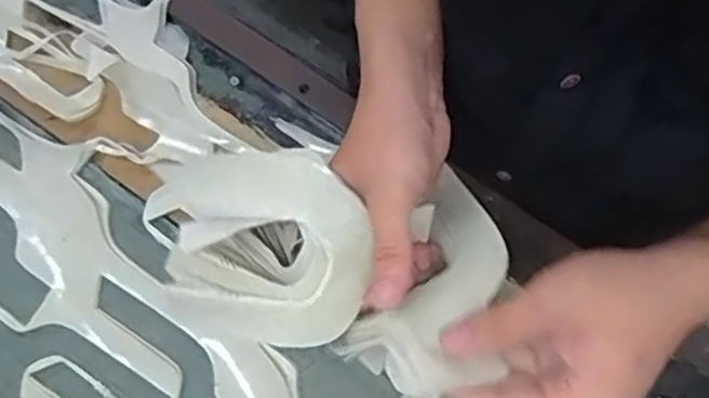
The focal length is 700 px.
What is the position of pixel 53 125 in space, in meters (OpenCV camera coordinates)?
(-0.269, -0.065, 0.622)

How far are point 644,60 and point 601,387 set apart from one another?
162 millimetres

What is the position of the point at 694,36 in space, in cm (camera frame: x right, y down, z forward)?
(15.4, -7.4, 31.6)

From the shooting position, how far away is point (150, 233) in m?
0.58

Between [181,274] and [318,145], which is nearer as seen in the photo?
[181,274]

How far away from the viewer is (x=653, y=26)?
32.3cm

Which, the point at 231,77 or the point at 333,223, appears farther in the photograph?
the point at 231,77

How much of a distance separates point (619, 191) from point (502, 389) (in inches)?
6.51

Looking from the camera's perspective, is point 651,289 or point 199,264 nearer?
point 651,289

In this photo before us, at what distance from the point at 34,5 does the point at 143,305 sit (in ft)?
0.96

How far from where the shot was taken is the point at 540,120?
0.38 meters

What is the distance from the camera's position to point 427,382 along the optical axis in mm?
346

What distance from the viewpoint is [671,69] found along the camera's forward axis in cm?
34.5

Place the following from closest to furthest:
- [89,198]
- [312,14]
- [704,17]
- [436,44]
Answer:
[704,17], [436,44], [89,198], [312,14]

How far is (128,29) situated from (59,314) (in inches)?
9.99

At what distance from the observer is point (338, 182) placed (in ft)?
1.18

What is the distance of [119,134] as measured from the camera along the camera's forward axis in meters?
0.61

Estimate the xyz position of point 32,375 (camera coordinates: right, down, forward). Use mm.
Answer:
(-264, 145, 573)

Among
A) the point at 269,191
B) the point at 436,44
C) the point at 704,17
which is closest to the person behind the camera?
the point at 704,17

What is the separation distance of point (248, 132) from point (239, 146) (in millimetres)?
18

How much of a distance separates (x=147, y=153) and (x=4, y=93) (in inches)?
6.04

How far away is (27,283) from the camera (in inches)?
23.17

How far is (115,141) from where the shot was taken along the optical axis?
0.61m
